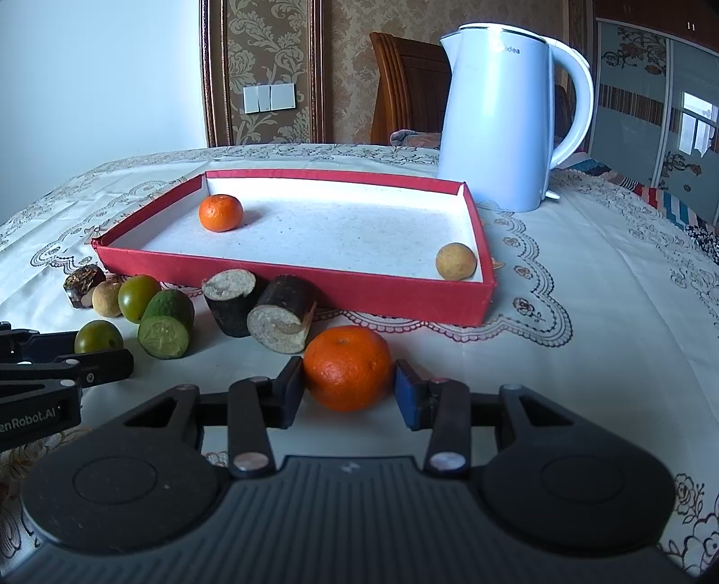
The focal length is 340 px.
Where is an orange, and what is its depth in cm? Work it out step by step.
Pixel: (348, 361)
Endpoints: (305, 374), (393, 362)
Size in the image = √((393 - 305)² + (374 - 362)²) = 89 px
Real size ≈ 3.6 cm
Depth = focal length × real size / size in the image = 340 × 3.6 / 89 = 13.8 cm
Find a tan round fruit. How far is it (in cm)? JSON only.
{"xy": [455, 262], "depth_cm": 22.4}
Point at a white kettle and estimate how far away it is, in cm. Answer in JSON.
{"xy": [498, 132], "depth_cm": 33.5}
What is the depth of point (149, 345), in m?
0.170
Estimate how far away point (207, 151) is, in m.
0.670
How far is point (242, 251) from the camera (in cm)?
27.8
